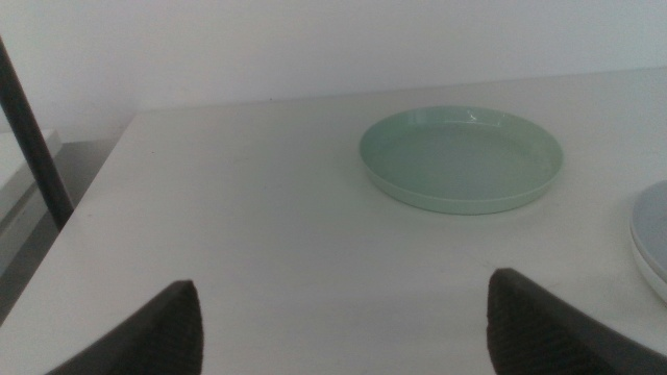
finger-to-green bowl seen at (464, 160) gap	15 inches
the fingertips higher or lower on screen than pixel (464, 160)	lower
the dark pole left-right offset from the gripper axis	10 inches left
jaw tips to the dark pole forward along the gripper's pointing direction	11 inches
